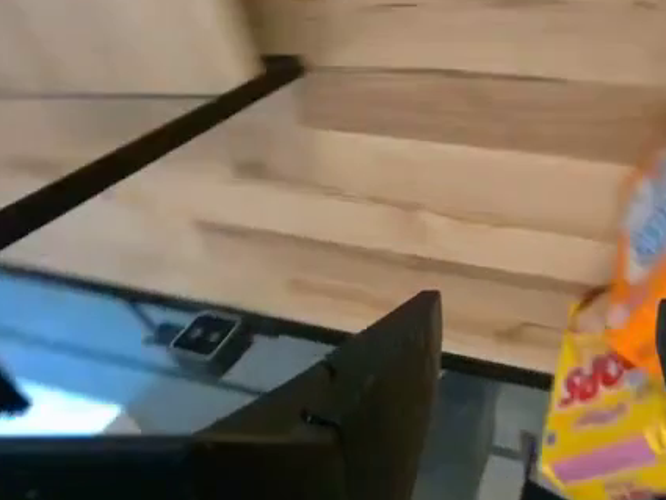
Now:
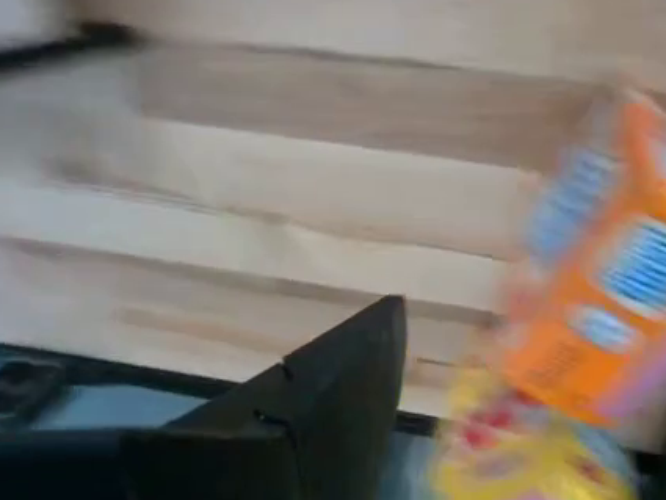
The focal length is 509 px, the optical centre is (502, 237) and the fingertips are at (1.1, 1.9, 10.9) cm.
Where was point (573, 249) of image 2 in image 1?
out of view
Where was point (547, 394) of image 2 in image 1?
[643, 361]
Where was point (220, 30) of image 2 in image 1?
[369, 57]
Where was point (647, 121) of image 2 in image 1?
out of view
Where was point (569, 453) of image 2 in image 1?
[662, 409]
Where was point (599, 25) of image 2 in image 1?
out of view
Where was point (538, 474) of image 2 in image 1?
[636, 423]
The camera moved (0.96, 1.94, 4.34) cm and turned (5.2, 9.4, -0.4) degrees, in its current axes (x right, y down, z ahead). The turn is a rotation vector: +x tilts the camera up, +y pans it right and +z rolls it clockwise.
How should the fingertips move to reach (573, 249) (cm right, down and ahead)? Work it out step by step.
Match in image 1: out of view, so can't triangulate
Estimated depth ≈ 13.9 cm
Right of the camera = (x - centre x) · depth / focal length = (573 - 502) · 13.9 / 509 = 1.9 cm
Down from the camera = (y - centre y) · depth / focal length = (249 - 237) · 13.9 / 509 = 0.3 cm
Offset = (right, down, depth) - fingertips = (1.9, 0.3, 13.9) - (1.1, 1.9, 10.9) = (0.8, -1.6, 3.0) cm
Would the fingertips close on that exact spot? no
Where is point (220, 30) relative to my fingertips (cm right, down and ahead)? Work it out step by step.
Match in image 1: (369, 57)
Lens distortion: small
Without the rotation = (369, 57) rotated by (-5.2, -9.4, 0.4) degrees = (281, 98)
Disparity in y = 98 - 30 = 68 px
Pixels from centre = 98 - 237 = -139 px
Depth = (focal length · move down - pixels from centre · move ahead) / disparity = (509 · 1.94 - (-139) · 4.34) / 68 = (987.46 - (-603.26)) / 68 = 1590.72 / 68 = 23.4 cm
Right of the camera ≈ -13.1 cm
Down from the camera ≈ -9.6 cm
Offset = (right, down, depth) - fingertips = (-13.1, -9.6, 23.4) - (1.1, 1.9, 10.9) = (-14.2, -11.5, 12.5) cm
Would the fingertips close on that exact spot? no
